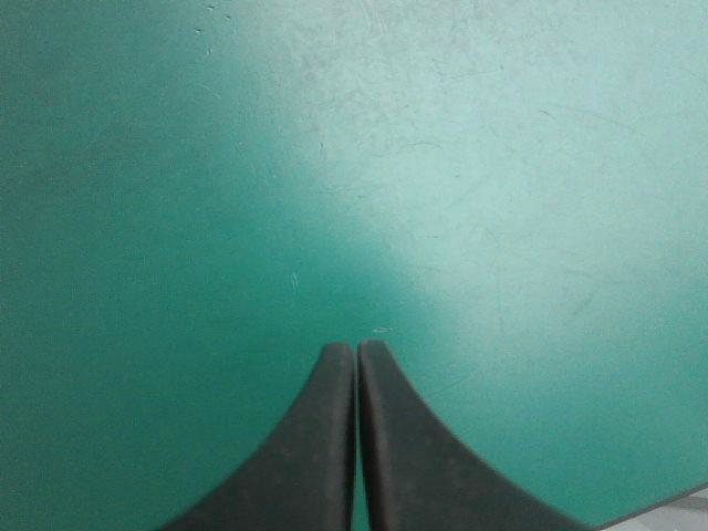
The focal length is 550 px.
1. Determine whether the surface at (248, 505) is positioned farther from the camera than the surface at (555, 28).
No
2. Please compare the surface at (417, 480) and the surface at (29, 450) and say which is nearer to the camera. Use a full sentence.
For the surface at (417, 480) versus the surface at (29, 450), closer to the camera is the surface at (417, 480).
3. Find the depth of the surface at (315, 197). [centimetres] No need to be exact. Use a full sentence.
The estimated depth of the surface at (315, 197) from the camera is 28 cm.
4. Can you estimate how far the surface at (29, 450) is from the surface at (555, 122)? [centimetres] No need to be exact. Use a full sentence.
From the surface at (555, 122) to the surface at (29, 450) it is 31 cm.
5. what is distance of the surface at (33, 49) to the camera
[centimetres] No need to be exact. Tell me briefly.
The surface at (33, 49) sits 29 cm from the camera.
6. So how far away from us is the surface at (555, 122) in this picture? [centimetres] No need to be exact. Use a full sentence.
The surface at (555, 122) appears at a camera distance of 27 cm.
7. Estimate how far the surface at (315, 197) lies from the surface at (417, 480) in the physical scene. [centimetres] No need to be exact. Use a full sentence.
The straight-line distance between the surface at (417, 480) and the surface at (315, 197) is 22 cm.
